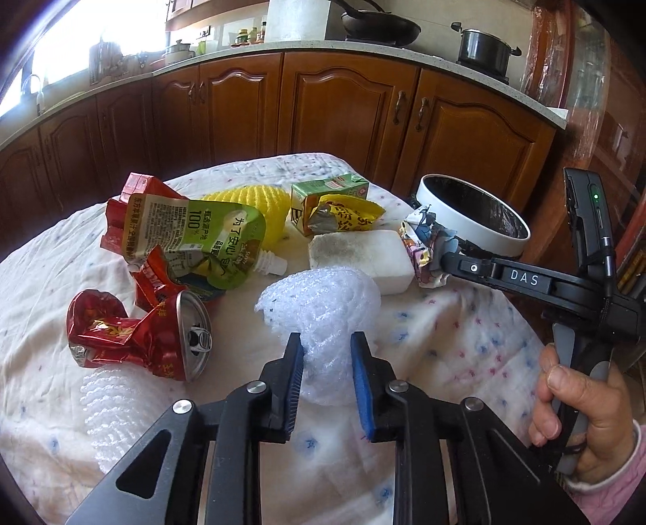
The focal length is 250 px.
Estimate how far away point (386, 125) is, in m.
0.622
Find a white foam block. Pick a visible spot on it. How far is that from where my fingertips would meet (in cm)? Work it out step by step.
Where the fingertips would meet: at (325, 335), depth: about 13.1 cm
White foam block: at (378, 252), depth: about 19.9 cm
Ahead = object depth - fingertip depth = 19.9 - 13.1 = 6.8 cm
Right of the fingertips: about 4.2 cm
Down from the fingertips: about -4.8 cm
Distance = sqrt(ahead^2 + right^2 + down^2) = sqrt(6.8^2 + 4.2^2 + (-4.8)^2) = 9.3 cm
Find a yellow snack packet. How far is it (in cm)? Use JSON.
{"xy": [335, 212], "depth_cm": 21.4}
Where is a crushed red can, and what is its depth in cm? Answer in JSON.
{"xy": [135, 343], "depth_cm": 10.6}
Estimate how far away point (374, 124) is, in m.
0.635
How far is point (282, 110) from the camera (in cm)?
71.5
